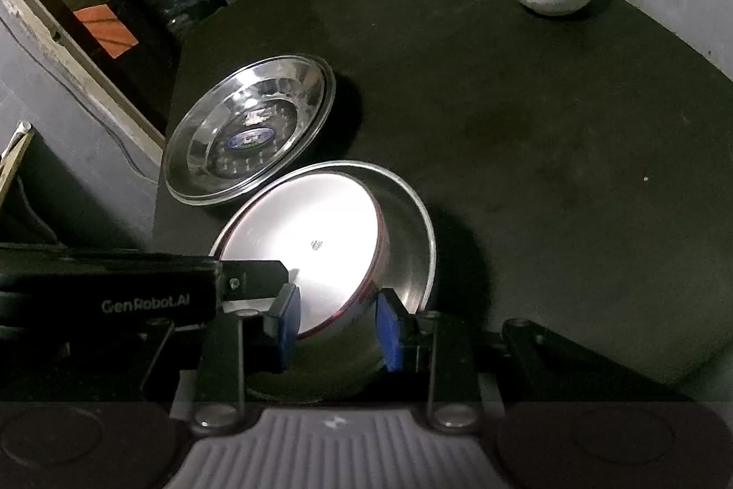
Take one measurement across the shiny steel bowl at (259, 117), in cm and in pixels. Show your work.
Actual size ≈ 16.1 cm
Opposite edges: (171, 192), (326, 63)
Size in the image = √((326 - 171)² + (192 - 63)²) = 202 px
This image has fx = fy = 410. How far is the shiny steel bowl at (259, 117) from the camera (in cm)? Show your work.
Depth = focal length · actual size / size in the image = 410 · 16.1 / 202 = 32.7 cm
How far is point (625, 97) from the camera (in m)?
0.216
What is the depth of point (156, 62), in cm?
161.9
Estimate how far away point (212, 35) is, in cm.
56.5
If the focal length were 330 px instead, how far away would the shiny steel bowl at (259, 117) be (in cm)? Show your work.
Depth = focal length · actual size / size in the image = 330 · 16.1 / 202 = 26.3 cm
